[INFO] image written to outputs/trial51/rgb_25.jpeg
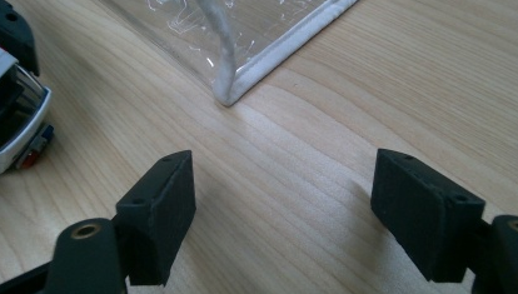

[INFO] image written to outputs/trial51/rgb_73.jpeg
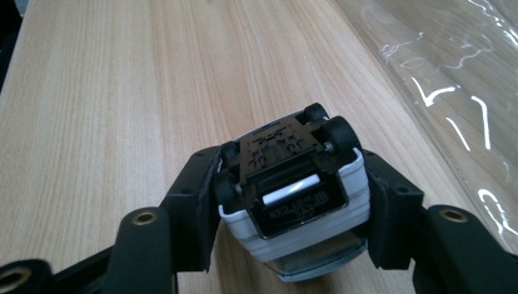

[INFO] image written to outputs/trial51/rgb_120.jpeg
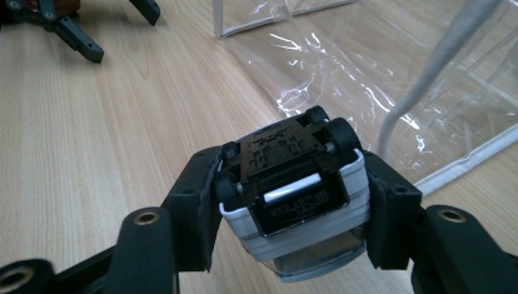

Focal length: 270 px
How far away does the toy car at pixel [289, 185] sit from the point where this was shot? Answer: Approx. 7.2cm.
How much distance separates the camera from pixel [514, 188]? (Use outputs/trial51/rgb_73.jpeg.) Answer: Approx. 11.9cm.
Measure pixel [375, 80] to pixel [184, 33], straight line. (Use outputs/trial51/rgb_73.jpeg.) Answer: Approx. 12.4cm.
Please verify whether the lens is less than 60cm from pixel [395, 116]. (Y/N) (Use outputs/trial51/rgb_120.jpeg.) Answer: Y.
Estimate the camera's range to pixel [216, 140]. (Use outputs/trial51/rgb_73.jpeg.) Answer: Approx. 13.5cm.
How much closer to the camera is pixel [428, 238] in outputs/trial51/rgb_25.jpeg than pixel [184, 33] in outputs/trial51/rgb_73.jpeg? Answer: 11.5cm.
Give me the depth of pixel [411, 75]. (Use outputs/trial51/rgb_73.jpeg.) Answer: Approx. 15.6cm.
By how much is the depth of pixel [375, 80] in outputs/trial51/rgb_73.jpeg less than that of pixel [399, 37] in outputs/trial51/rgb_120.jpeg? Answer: 15.3cm.
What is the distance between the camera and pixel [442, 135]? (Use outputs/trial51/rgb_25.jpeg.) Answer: Approx. 12.0cm.
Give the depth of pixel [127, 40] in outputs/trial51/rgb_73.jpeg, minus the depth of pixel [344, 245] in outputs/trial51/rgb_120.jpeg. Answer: 9.5cm.
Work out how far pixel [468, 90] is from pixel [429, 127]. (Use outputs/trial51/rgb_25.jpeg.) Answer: Approx. 3.4cm.
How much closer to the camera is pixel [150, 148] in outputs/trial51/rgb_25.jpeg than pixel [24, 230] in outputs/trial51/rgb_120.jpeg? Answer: 5.1cm.
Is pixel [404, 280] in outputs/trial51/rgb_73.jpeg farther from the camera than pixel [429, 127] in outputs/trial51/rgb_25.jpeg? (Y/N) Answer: N.
